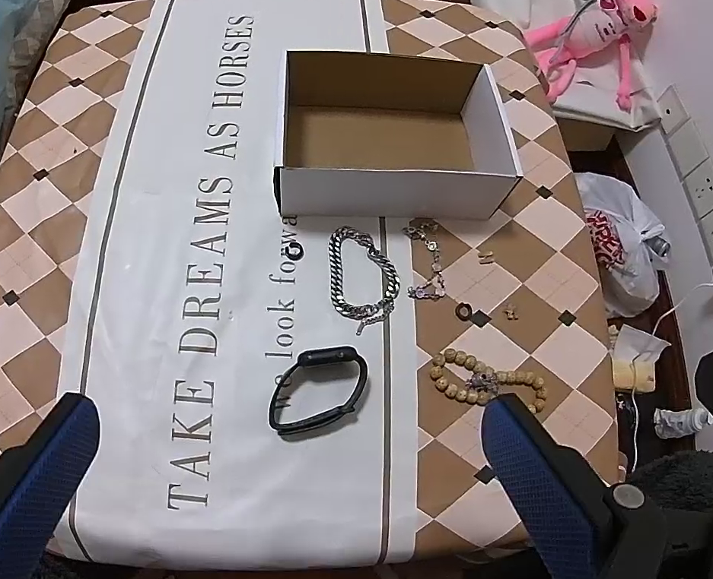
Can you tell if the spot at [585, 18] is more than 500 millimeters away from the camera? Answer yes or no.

Yes

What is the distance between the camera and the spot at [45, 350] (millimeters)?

About 304 millimeters

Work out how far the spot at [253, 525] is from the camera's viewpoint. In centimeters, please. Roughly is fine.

About 29 centimeters

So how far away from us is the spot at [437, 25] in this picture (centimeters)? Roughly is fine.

About 47 centimeters

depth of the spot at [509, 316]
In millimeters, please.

About 364 millimeters

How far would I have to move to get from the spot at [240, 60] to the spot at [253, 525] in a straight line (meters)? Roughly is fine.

About 0.42 meters

